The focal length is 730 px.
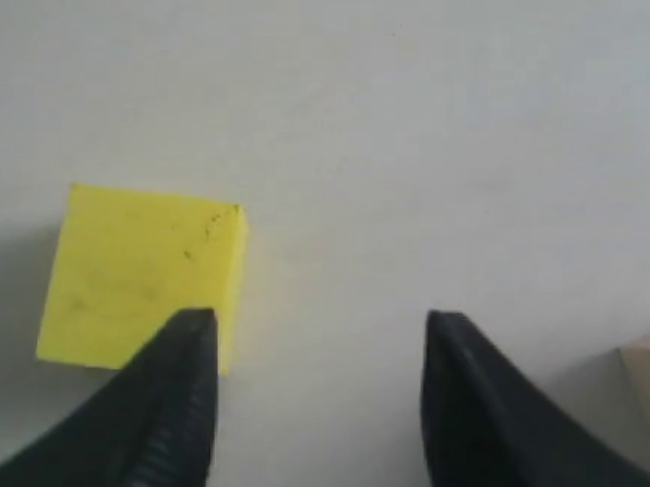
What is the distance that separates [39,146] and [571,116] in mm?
232

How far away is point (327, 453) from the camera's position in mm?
301

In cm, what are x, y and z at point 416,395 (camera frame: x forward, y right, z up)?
(30.6, 3.7, -6.1)

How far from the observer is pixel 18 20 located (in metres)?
0.315

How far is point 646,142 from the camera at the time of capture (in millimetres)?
328

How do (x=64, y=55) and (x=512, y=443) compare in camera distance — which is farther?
(x=64, y=55)

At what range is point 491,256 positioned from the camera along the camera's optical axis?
1.035ft

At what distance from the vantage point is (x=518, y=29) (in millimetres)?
331

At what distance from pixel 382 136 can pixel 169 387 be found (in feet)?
0.791

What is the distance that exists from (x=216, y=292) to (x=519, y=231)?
14.1cm

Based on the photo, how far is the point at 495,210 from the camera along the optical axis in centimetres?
31.8

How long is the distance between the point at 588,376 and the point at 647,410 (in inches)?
0.97

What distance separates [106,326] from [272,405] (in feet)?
0.281

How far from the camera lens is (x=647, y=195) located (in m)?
0.324

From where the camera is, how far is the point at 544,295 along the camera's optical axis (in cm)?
31.5

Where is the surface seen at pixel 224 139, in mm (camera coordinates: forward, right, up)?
(314, -44, 45)

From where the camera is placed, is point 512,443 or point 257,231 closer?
point 512,443

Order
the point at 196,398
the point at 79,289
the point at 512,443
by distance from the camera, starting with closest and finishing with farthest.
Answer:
the point at 512,443
the point at 196,398
the point at 79,289

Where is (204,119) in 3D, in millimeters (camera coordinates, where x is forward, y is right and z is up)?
(315, -52, 54)

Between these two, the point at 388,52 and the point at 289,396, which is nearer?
the point at 289,396

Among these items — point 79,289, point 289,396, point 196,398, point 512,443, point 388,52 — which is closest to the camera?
point 512,443

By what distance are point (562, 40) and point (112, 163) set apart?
0.209m

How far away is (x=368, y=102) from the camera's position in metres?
0.321
